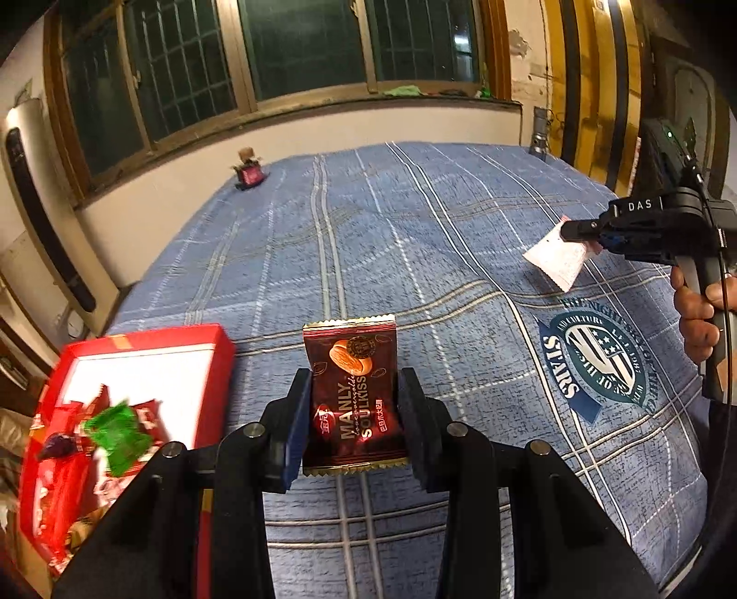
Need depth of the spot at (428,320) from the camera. 0.232 m
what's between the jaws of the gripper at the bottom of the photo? it's holding a dark brown and red snack packet with a picture of a nut on it.
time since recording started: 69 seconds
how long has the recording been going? it's been going for 69 seconds.
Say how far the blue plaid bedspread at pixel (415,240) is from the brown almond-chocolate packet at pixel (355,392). 0.206 m
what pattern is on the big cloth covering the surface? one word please plaid
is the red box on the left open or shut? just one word open
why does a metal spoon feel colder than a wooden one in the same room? metal conducts heat away from your hand faster than wood does.
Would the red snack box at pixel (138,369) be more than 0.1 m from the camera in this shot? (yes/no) yes
